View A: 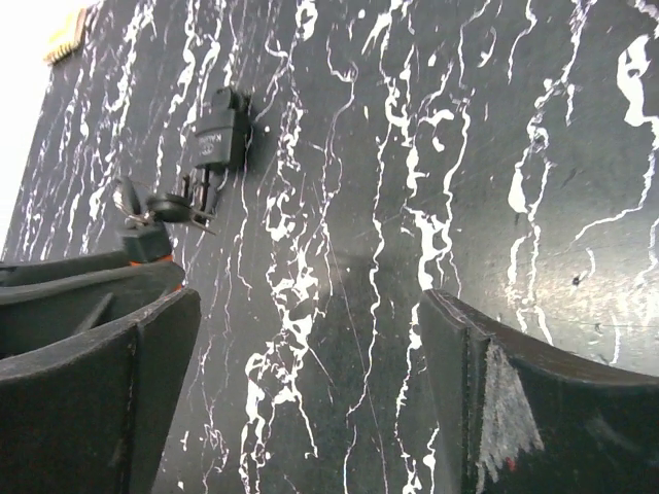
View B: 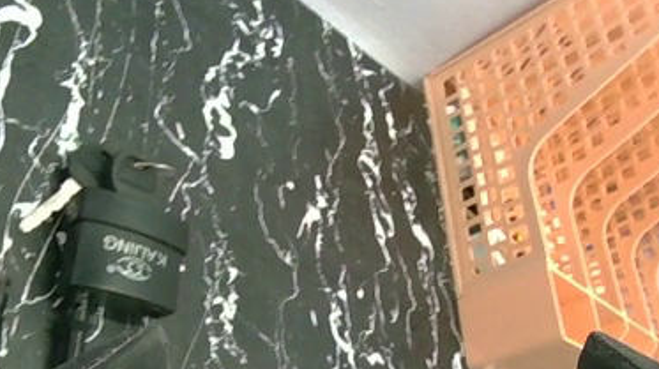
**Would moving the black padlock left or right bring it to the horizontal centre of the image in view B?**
Right.

